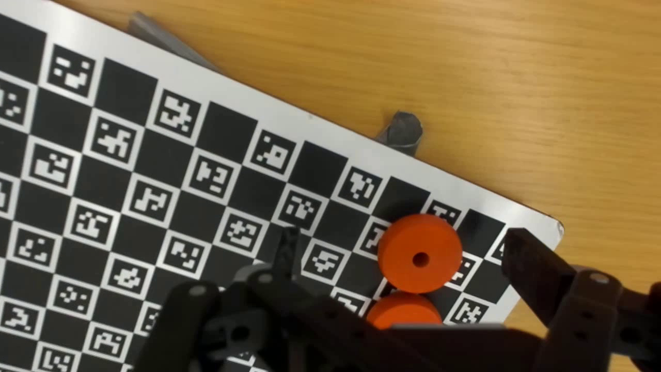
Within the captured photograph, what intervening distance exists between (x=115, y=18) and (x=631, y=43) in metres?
0.227

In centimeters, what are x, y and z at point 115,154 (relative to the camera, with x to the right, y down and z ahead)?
(-8.7, -1.4, 15.3)

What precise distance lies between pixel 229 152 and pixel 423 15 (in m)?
0.102

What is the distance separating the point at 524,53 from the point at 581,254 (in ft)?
0.371

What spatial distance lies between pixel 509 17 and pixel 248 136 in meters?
0.125

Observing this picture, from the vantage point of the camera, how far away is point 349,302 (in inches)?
7.27

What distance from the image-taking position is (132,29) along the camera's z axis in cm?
15.0

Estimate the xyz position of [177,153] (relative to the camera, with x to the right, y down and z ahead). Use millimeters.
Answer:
(-63, -14, 155)

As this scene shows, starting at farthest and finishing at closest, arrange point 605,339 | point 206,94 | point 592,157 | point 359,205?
point 592,157 > point 359,205 > point 206,94 > point 605,339

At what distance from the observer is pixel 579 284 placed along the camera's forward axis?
0.363 feet

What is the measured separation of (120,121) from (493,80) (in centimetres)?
16.1

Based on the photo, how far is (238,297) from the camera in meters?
0.112

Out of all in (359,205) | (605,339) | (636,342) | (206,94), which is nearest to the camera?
(605,339)

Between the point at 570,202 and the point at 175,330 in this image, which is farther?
the point at 570,202

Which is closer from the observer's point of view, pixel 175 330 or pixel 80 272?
pixel 175 330

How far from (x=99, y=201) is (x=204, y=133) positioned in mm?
55

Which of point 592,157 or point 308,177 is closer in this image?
point 308,177

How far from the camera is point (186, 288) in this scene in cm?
10.6

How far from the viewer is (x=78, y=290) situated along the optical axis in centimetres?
17.4

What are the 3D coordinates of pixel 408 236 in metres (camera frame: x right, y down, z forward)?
(0.033, 0.021, 0.163)

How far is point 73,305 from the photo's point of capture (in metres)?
0.176

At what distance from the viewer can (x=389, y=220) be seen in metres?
0.171

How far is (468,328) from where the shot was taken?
3.78 inches
